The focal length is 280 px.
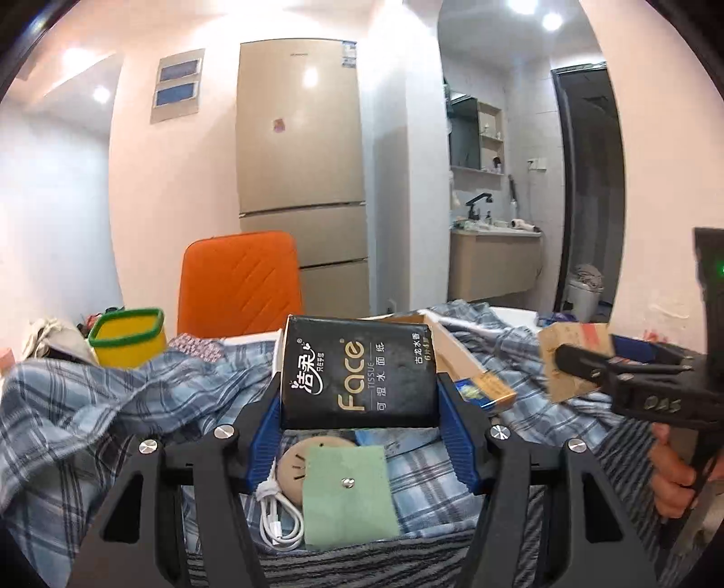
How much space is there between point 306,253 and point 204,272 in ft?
1.679

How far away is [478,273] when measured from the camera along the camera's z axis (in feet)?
4.990

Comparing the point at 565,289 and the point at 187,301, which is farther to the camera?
the point at 565,289

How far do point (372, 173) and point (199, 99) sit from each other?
120.5 cm

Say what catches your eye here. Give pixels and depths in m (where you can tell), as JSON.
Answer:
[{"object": "black tissue pack", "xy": [358, 371], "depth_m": 0.103}, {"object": "green cloth square", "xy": [346, 493], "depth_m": 0.182}, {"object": "coiled white cable", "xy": [278, 520]}, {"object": "blue plaid shirt", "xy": [91, 407]}]

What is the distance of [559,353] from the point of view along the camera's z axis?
0.487ft

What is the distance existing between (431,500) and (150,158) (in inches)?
74.27

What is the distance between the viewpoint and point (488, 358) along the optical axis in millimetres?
387

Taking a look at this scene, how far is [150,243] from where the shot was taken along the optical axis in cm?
127.3

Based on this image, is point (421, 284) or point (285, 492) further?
point (421, 284)

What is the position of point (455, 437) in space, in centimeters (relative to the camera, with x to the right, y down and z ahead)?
(3.1, 4.3, 7.9)

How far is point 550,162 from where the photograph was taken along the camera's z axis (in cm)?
150.2

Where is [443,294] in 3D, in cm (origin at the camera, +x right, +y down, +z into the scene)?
(45.3, -5.9, 150.4)

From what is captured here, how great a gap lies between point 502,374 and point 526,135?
87.48 inches

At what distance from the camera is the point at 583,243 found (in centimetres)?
199.1

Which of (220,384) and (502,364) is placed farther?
(502,364)

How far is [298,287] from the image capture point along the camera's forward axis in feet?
2.181

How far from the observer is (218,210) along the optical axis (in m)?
1.372
